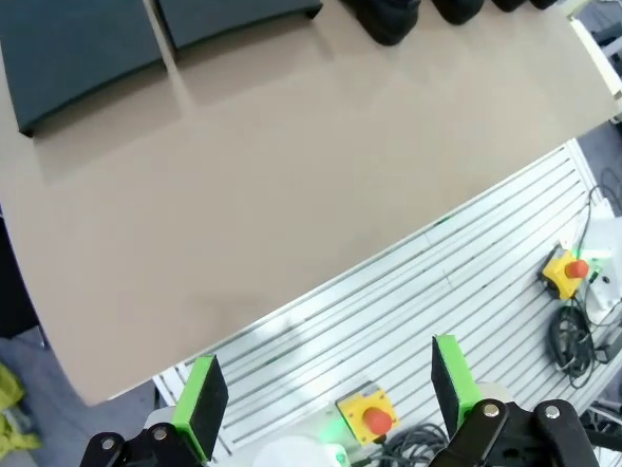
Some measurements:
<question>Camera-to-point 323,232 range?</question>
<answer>49.5 cm</answer>
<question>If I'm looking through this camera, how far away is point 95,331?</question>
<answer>42.4 cm</answer>
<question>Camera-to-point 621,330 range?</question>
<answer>70.1 cm</answer>
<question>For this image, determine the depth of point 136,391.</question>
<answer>121.4 cm</answer>
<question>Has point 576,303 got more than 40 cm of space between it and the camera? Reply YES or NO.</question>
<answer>YES</answer>
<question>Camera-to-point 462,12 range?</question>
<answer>55.8 cm</answer>
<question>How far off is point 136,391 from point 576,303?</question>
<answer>139.0 cm</answer>
